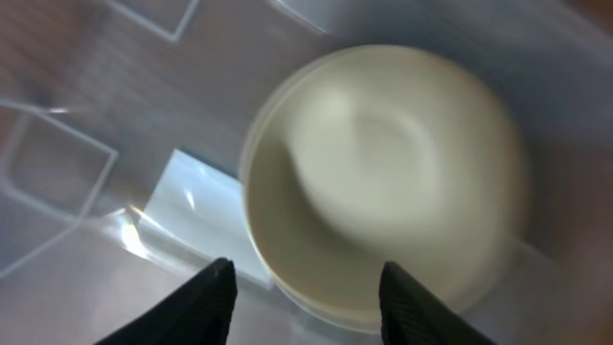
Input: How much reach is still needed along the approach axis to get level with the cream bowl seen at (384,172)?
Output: around 137mm
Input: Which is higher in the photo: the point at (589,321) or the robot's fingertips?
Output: the robot's fingertips
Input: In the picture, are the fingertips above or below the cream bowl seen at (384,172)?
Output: below
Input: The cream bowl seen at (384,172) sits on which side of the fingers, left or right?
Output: right
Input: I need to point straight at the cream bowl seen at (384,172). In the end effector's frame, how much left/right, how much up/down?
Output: 59mm right, then 25mm down
